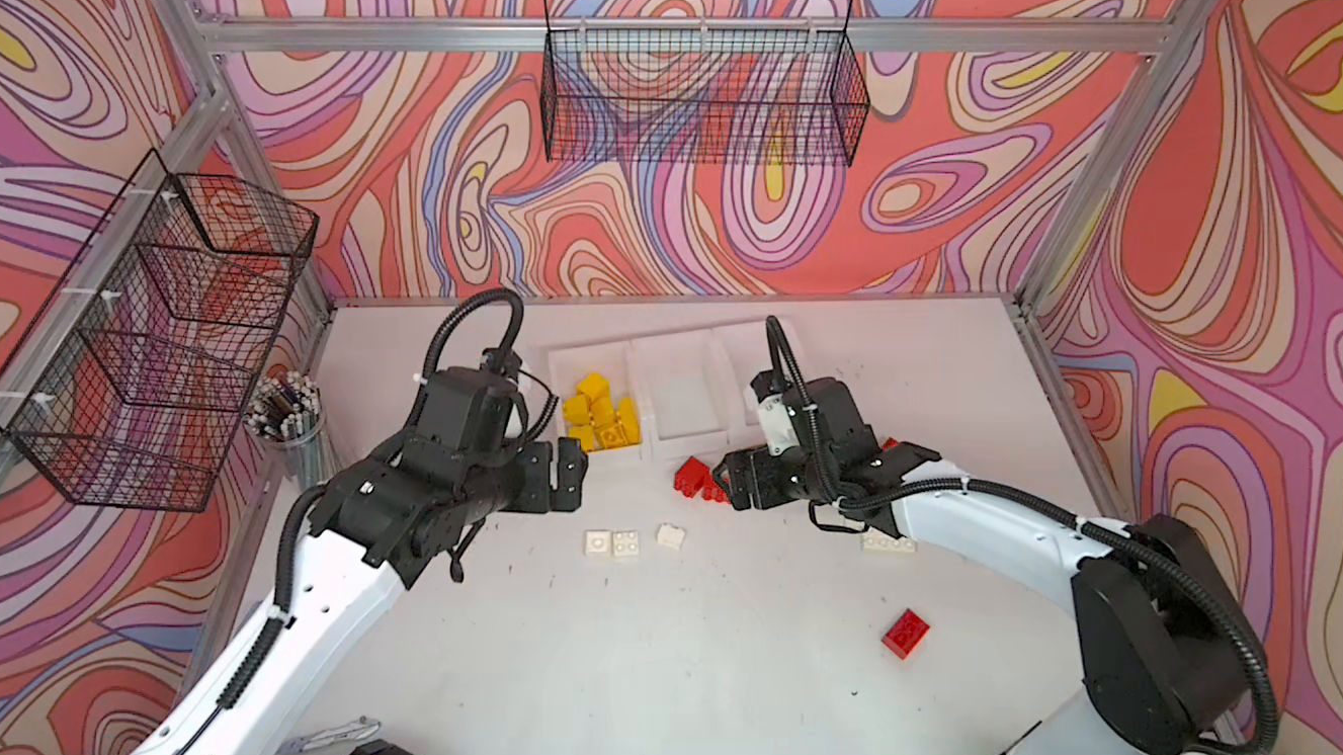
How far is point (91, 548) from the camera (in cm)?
75.9
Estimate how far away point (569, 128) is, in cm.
107.3
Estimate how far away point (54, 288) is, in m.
0.66
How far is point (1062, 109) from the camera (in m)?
1.03
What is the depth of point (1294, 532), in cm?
76.6
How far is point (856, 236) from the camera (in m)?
1.20
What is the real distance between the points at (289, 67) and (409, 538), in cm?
77.3
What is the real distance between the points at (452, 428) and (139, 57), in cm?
66.3
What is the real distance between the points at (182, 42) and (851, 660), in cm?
109.4
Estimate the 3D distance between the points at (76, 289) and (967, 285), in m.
1.26
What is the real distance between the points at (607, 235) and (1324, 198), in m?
0.87
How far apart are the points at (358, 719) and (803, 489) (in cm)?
54.5
